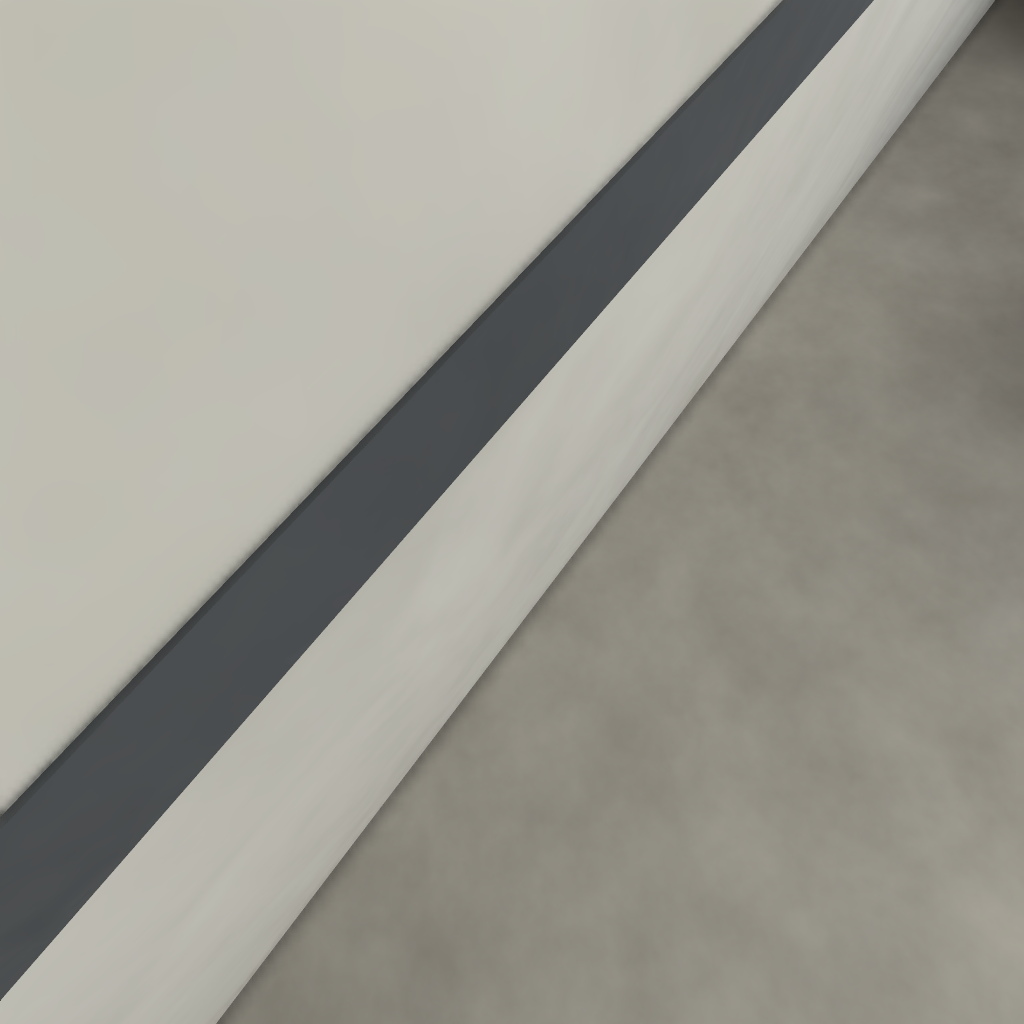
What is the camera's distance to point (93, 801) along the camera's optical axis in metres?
0.196

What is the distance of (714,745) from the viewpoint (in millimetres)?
1055

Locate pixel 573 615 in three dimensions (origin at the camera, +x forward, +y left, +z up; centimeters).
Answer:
(118.7, -16.9, -28.5)

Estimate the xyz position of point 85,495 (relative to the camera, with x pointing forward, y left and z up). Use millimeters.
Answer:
(124, 123, 5)

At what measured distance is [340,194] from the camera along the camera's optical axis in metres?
0.132

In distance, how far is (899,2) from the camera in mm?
549

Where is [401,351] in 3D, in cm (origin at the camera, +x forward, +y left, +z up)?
(19.3, 5.0, 7.2)

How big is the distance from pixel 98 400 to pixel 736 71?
40.7 cm

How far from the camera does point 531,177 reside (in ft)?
0.641

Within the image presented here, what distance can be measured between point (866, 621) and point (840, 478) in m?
0.403

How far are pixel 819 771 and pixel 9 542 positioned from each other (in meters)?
1.387

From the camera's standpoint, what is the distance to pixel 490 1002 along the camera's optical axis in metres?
0.935

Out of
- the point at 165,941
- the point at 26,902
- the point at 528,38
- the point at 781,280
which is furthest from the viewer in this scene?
the point at 781,280

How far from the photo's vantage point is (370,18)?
11.2cm

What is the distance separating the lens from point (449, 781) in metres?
1.082

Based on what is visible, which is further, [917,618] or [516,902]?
[917,618]

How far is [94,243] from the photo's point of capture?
0.314 ft

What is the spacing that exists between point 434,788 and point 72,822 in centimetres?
104.6

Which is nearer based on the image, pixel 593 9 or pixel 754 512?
pixel 593 9

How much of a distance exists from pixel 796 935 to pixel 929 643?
745 mm

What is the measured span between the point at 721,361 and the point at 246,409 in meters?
1.549

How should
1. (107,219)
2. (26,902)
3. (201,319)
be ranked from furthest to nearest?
(26,902), (201,319), (107,219)
